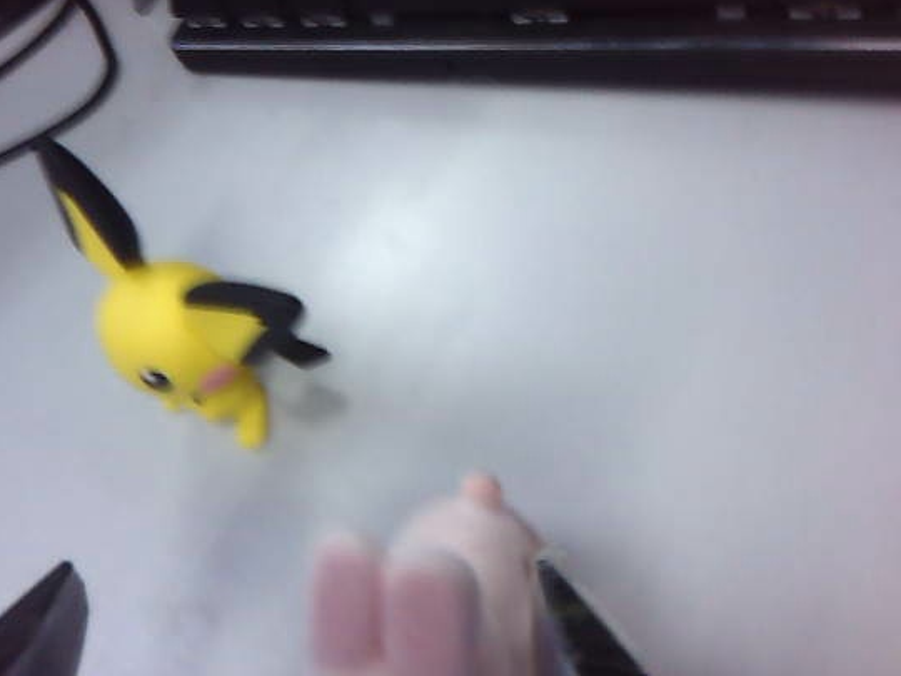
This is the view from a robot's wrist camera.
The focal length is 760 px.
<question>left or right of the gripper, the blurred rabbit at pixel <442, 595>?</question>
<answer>Right.</answer>
